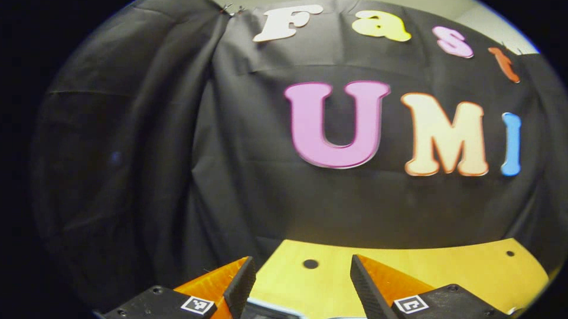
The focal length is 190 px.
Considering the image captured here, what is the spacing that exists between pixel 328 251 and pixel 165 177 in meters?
0.66

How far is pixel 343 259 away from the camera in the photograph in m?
0.50

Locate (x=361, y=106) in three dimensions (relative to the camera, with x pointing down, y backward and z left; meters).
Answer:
(-0.186, -0.510, -0.225)

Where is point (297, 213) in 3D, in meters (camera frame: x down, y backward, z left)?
(0.219, -0.645, -0.045)

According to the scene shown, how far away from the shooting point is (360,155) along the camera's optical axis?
0.53 metres

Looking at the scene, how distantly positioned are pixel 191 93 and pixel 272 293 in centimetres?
80.4

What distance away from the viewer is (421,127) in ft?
1.51

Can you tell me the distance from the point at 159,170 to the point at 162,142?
0.11 metres

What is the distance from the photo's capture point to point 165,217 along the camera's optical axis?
0.59 meters

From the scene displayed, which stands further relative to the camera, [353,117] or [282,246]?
[282,246]

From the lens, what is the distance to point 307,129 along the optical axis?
1.922 ft

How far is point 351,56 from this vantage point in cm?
52.5

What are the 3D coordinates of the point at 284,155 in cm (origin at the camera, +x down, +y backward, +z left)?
(-1.4, -62.7, -0.1)

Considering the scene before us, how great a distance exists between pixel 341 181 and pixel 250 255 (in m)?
0.58

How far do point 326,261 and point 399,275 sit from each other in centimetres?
51.8

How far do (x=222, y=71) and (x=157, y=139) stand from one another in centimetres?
39.3

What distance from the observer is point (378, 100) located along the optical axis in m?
0.49

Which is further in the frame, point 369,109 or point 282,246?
point 282,246

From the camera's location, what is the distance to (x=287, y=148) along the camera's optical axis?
2.033 feet

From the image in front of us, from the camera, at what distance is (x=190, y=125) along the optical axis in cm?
66.6
